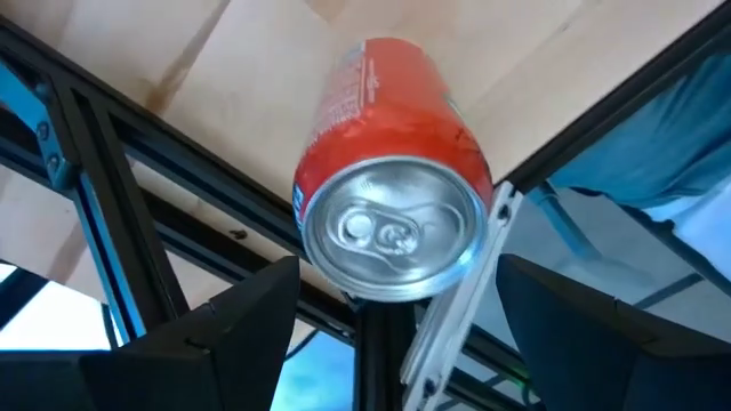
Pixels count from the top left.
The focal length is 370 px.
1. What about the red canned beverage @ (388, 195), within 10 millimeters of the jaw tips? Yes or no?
No.
